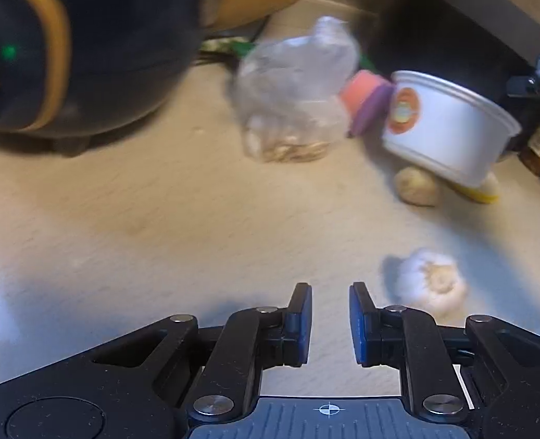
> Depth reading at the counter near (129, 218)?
about 24.2 centimeters
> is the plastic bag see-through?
yes, you can partly see through it
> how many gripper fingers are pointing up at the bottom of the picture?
there are two gripper fingers.
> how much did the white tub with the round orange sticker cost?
can't tell from a photo
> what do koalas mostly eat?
koalas mostly eat eucalyptus leaves.
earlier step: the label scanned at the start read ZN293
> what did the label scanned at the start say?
the label read ZN293.
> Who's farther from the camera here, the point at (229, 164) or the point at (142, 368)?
the point at (229, 164)
